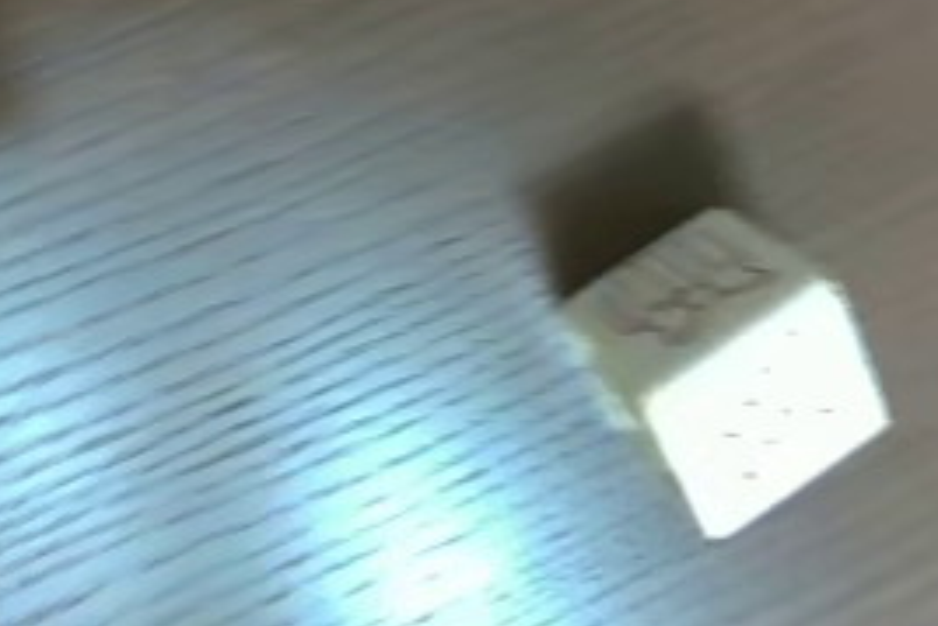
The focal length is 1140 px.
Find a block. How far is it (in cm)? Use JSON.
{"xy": [719, 337], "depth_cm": 15.0}
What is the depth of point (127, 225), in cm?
14.8
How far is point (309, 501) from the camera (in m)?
0.169
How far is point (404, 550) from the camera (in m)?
0.177
